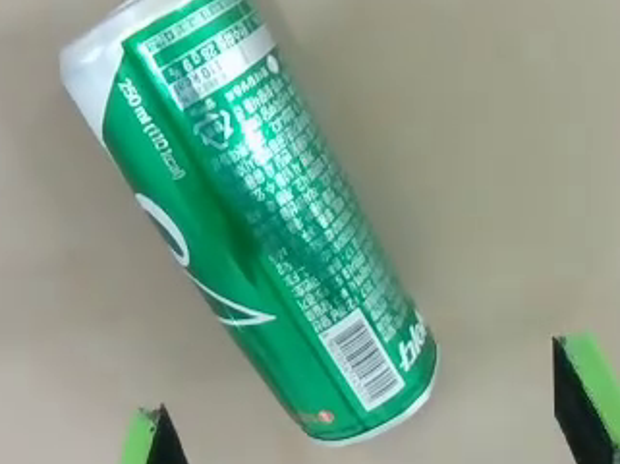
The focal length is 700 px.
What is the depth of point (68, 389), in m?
0.246
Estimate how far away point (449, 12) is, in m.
0.202
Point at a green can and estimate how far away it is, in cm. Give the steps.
Position in the image: (252, 215)
Edges: (175, 257), (340, 169)
Size in the image = sqrt((340 - 175)^2 + (257 - 169)^2) = 187 px
Actual size: about 4.9 cm
Distance = focal length * actual size / size in the image = 700 * 4.9 / 187 = 18.3 cm
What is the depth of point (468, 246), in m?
0.233
